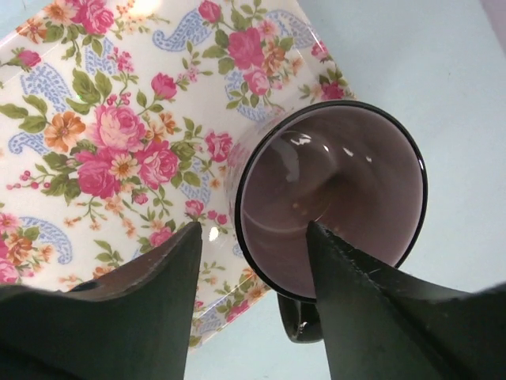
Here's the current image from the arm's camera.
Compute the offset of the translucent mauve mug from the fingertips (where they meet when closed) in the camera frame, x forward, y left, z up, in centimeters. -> [5.8, -5.5, 3.5]
